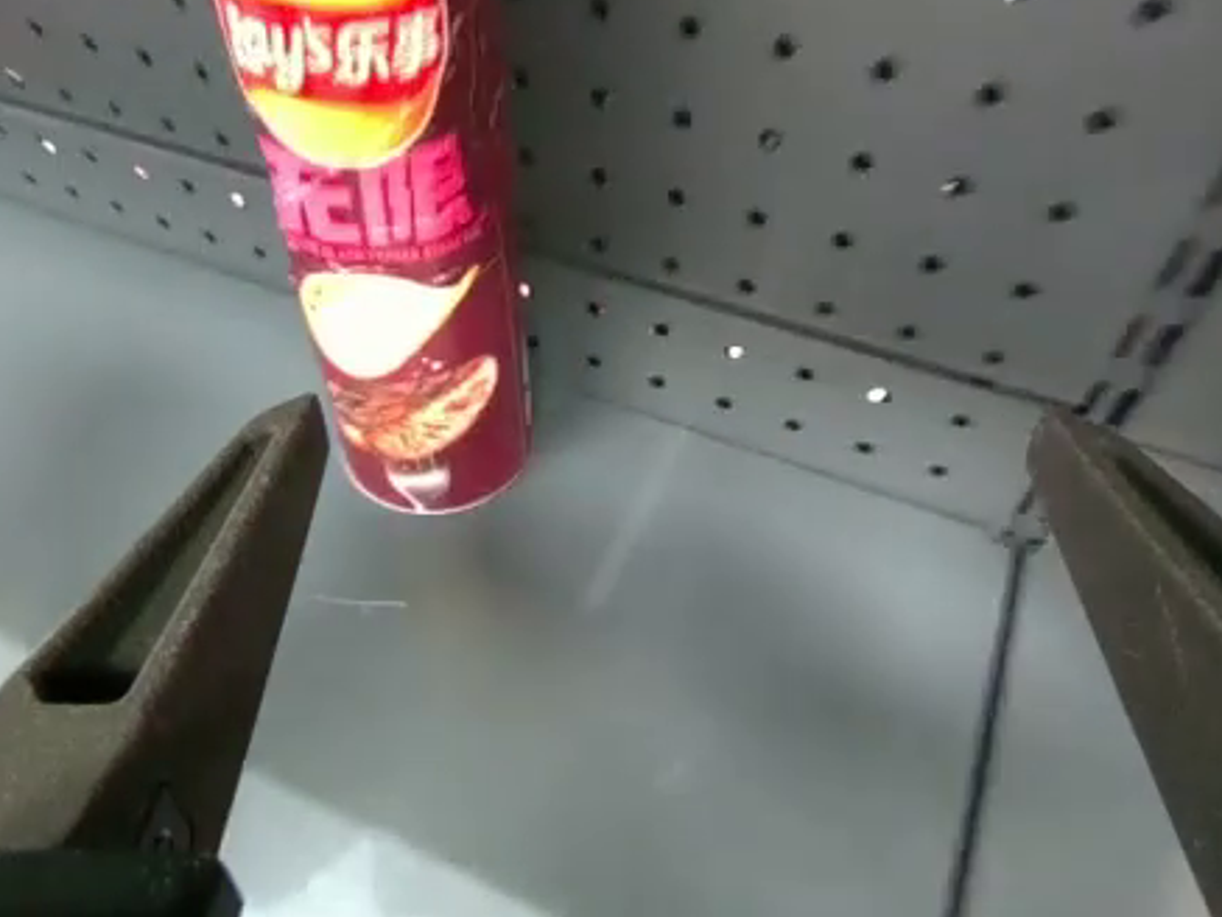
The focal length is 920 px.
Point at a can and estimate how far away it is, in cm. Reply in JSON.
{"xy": [359, 34], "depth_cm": 18.5}
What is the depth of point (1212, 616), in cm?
8.4
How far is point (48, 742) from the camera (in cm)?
7.1
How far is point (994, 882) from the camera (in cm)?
25.0
